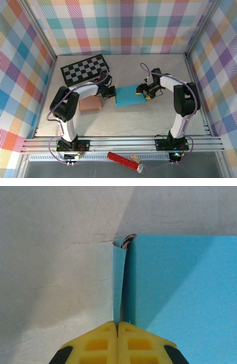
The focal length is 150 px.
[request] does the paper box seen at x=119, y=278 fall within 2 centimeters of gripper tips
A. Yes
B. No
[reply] B
